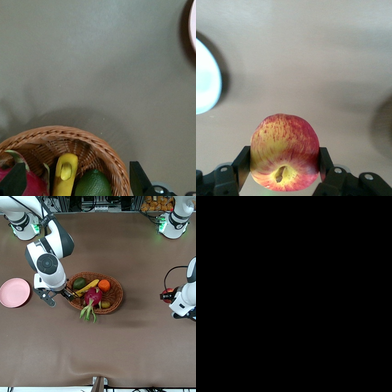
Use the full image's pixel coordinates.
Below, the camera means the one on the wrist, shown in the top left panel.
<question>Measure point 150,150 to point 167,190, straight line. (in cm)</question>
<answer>Just about 27.3 cm.</answer>
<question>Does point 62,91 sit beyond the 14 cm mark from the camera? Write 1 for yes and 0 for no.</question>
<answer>1</answer>
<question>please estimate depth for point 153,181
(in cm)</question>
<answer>Estimated at 37.3 cm.</answer>
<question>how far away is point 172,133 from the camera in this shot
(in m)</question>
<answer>0.369 m, roughly.</answer>
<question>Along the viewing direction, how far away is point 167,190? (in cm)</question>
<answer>Roughly 10.6 cm.</answer>
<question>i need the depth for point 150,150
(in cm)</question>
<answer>Its depth is about 36.5 cm.</answer>
